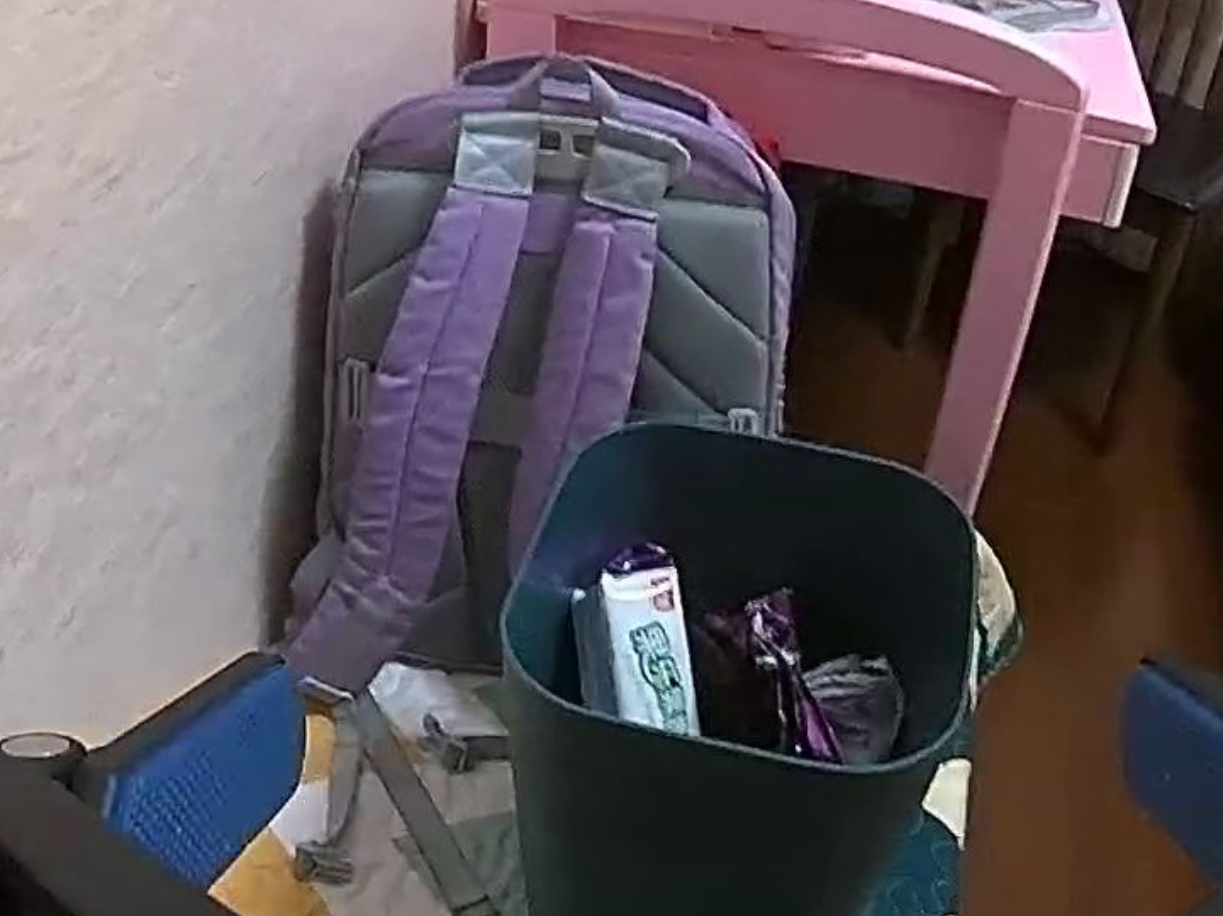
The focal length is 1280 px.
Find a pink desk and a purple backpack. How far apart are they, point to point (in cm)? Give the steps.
Pink desk: at (899, 46), depth ≈ 94.4 cm
Purple backpack: at (526, 318), depth ≈ 78.8 cm
Gap in the image plane ≈ 33.5 cm
Depth gap = 94.4 - 78.8 = 15.6 cm
Distance = √(gap in the image plane² + depth gap²) = √(33.5² + 15.6²) = 37.0 cm
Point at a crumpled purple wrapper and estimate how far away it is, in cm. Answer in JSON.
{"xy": [789, 674], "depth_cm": 65.5}
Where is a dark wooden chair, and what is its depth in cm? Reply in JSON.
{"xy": [1213, 29], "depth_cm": 184.9}
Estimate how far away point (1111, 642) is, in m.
1.493
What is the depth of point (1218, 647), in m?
1.495
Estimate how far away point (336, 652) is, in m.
0.820
